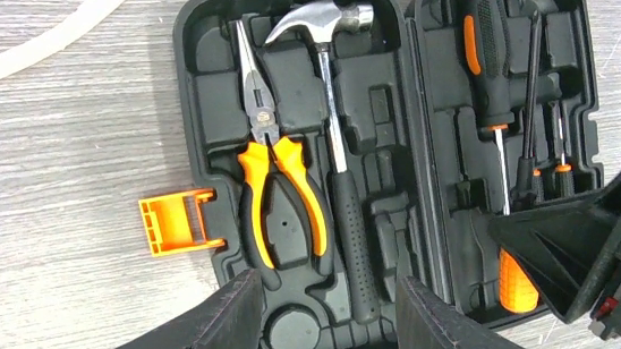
Question: Hooking the tool case @ (422, 161) and towing it rightward across the picture would take it which way, away from the centre or toward the centre? Answer in JSON.
Answer: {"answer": "away from the centre"}

Question: In top-left-origin pixel coordinates, would checking whether the y of the pliers @ (258, 101) exceeds the y of the hammer @ (318, 18) return true? Answer in JSON.
Answer: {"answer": "yes"}

